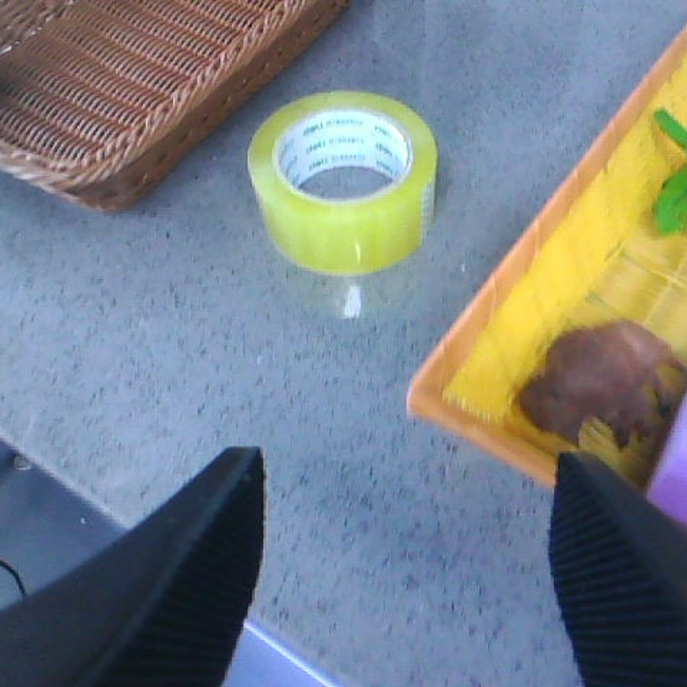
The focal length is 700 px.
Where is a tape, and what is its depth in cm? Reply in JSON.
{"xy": [337, 129], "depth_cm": 45.1}
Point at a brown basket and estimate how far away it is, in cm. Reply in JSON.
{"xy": [86, 96], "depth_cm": 48.0}
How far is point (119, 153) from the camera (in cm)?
38.6
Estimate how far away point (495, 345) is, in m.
0.33
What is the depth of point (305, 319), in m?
0.41
